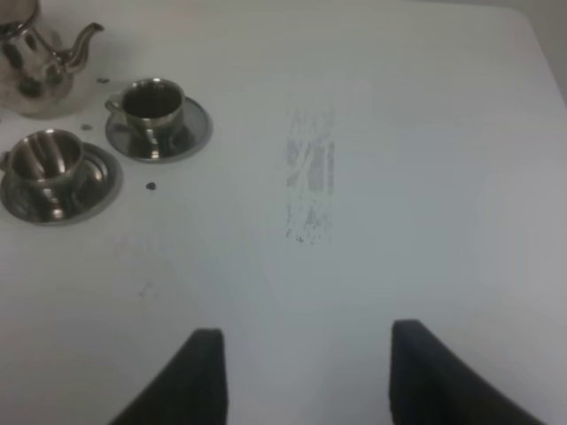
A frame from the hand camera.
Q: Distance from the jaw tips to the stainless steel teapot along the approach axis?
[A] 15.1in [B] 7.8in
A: A
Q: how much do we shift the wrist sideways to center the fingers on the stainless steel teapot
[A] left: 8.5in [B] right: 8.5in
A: A
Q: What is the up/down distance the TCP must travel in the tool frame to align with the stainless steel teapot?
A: Up: 0.5in
